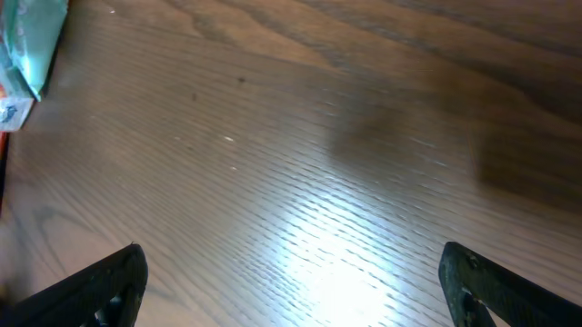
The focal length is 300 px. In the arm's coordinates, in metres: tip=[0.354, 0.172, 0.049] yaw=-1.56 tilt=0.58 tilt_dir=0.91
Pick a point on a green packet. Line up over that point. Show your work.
Green packet: pixel (33, 17)
Spot straight below the gripper: (345, 222)
Gap right in the picture: about -0.256 m
Gap up in the picture: about 0.140 m
Picture right, in the arm's axes = (cos(yaw), sin(yaw)) = (cos(-1.56), sin(-1.56)) = (0.011, -1.000)
Picture up, in the arm's axes = (-sin(yaw), cos(yaw)) = (1.000, 0.011)
Move = gap right * picture right + gap up * picture up = -0.256 * (0.011, -1.000) + 0.140 * (1.000, 0.011) = (0.137, 0.258) m
New position = tip + move = (0.354, 0.172) + (0.137, 0.258) = (0.491, 0.430) m
Distance to move = sqrt(0.137^2 + 0.258^2) = 0.292 m
Lined up before moving (within 0.02 m)? 0.292 >= 0.02, so no
